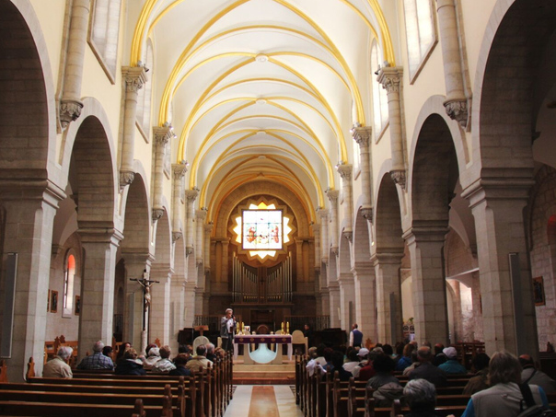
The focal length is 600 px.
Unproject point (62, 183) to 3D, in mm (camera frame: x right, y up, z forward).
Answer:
(-3587, 413, 9887)

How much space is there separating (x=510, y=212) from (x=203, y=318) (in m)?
26.9

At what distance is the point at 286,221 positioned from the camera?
3849 cm

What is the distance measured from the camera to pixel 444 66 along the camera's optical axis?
33.6 feet

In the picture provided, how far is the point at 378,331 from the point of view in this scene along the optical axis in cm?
1695

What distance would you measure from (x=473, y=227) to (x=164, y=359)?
1380cm

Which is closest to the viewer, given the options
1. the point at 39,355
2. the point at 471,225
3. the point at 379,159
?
the point at 39,355

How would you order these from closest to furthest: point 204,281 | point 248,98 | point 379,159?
point 379,159 → point 248,98 → point 204,281

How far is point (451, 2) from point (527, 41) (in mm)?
2063

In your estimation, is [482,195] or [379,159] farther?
[379,159]

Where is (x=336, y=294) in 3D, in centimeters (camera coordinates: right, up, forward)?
(275, -403, 2855)

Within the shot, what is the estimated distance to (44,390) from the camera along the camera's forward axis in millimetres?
7145

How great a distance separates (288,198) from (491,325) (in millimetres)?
29705

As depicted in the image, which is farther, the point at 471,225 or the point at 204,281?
the point at 204,281

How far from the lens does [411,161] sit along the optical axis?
13.6m

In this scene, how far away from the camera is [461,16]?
10283 millimetres

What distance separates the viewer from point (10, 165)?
9.22 metres

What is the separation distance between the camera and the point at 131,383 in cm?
800

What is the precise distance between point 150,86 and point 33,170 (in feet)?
30.4

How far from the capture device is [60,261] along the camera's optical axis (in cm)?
2207

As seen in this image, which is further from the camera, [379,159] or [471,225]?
[471,225]

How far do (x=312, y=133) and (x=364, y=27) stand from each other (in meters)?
9.79

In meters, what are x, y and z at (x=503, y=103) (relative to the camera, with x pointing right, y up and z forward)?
(3.47, 1.62, 9.38)
